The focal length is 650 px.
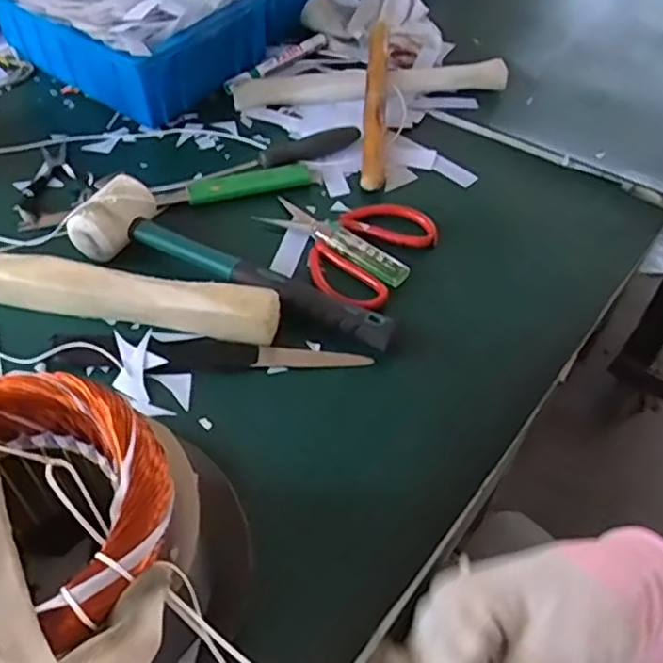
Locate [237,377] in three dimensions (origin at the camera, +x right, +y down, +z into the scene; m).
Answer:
(-0.069, 0.034, 0.476)

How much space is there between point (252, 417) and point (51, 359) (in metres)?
0.157

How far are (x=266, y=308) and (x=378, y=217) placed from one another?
16.2 centimetres

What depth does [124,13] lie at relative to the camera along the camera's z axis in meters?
0.634

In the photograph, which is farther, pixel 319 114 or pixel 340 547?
pixel 319 114

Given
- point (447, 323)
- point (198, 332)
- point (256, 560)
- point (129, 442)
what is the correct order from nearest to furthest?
point (129, 442) < point (256, 560) < point (198, 332) < point (447, 323)

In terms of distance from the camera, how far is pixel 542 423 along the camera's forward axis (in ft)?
4.424

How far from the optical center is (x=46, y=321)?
0.500m

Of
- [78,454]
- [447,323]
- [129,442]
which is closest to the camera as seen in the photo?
[129,442]

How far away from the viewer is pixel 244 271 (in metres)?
0.515

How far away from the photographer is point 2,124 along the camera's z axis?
0.671 m

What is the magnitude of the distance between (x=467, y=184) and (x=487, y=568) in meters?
0.448

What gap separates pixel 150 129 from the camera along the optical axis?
0.671 metres

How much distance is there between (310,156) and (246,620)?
0.435 m

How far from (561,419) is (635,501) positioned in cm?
19.6

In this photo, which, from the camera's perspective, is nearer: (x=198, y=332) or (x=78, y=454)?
(x=78, y=454)

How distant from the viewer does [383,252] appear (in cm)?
54.8

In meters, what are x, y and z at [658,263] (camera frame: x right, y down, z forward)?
(0.799, -0.167, 1.653)

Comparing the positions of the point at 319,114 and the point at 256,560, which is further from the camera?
the point at 319,114

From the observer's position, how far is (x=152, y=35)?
0.623m

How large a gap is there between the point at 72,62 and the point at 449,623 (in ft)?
2.203

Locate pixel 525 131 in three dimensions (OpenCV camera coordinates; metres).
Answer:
(0.207, -0.215, 0.715)

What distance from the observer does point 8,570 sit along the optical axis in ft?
0.637
